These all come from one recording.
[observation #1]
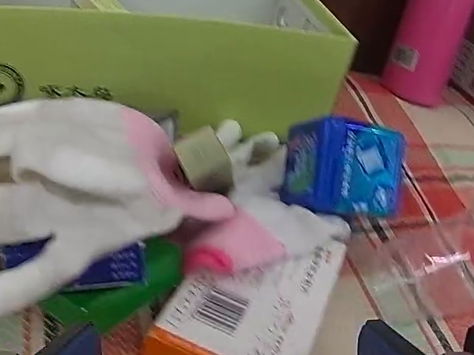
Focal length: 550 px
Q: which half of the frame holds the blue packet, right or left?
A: right
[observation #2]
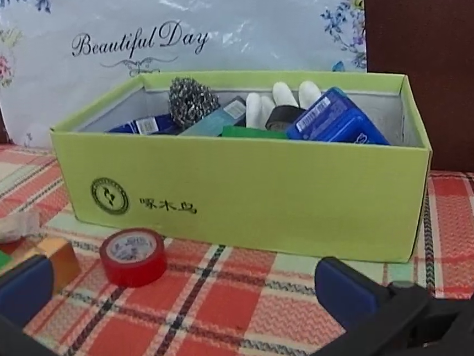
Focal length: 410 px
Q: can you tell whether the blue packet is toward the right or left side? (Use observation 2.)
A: right
